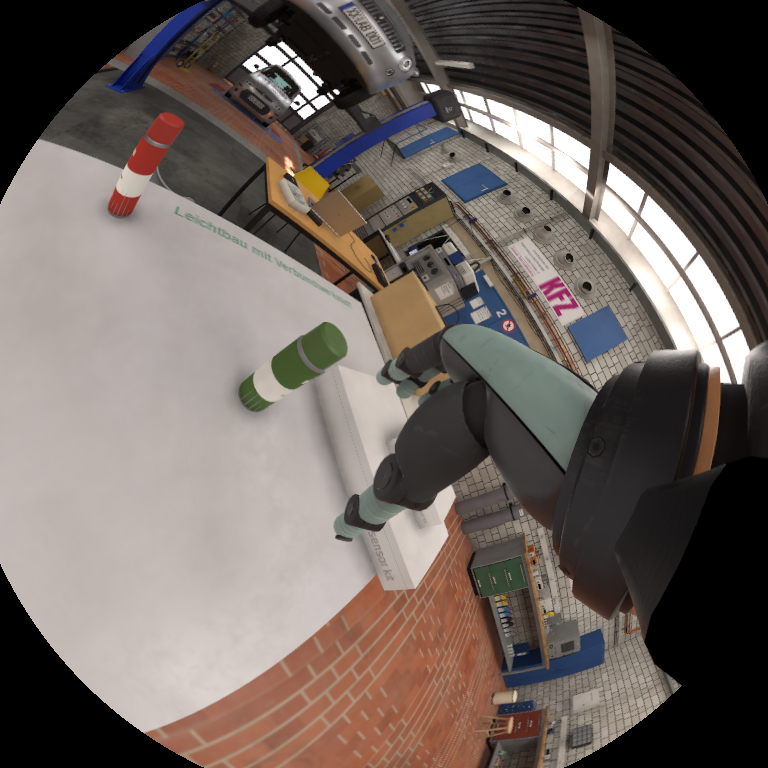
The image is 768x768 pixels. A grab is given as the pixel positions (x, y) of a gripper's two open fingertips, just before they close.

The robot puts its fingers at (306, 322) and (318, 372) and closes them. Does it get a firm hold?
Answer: Yes

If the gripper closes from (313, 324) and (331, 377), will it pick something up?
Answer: Yes

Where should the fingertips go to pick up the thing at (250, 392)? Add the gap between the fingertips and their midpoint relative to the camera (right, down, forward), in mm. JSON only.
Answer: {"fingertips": [[304, 326], [334, 371]], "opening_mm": 79, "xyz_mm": [-94, -50, 363]}

